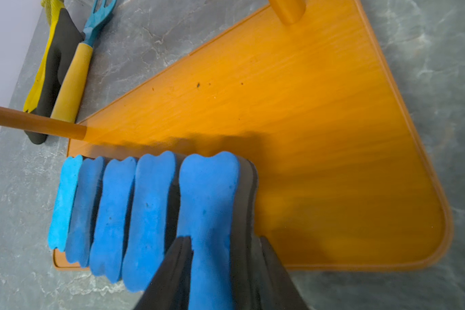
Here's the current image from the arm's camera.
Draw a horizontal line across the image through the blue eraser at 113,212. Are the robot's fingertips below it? Yes
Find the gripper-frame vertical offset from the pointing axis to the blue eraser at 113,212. 2.6 cm down
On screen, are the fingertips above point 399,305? Yes
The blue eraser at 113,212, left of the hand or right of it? Left
